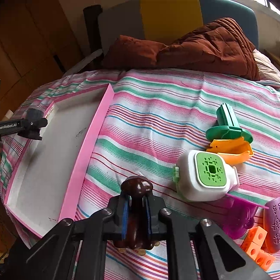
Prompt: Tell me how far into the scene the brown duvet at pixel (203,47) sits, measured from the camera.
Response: 25.6 cm

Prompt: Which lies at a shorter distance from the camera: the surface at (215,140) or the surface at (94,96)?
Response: The surface at (215,140)

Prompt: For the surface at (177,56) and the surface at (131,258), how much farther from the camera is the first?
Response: 18.3 cm

